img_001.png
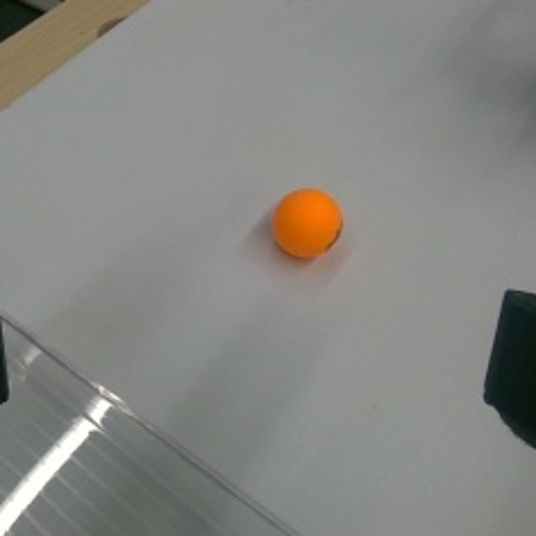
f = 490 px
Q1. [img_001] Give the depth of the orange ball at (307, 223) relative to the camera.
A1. It's about 277 millimeters away.

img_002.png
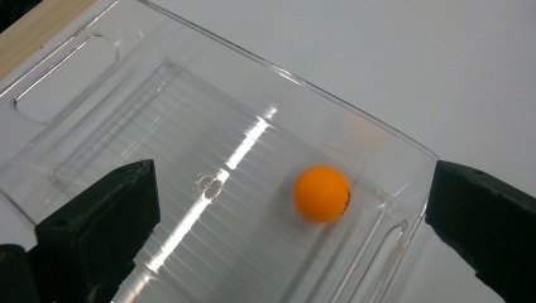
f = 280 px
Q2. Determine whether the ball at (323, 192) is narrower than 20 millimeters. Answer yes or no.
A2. no

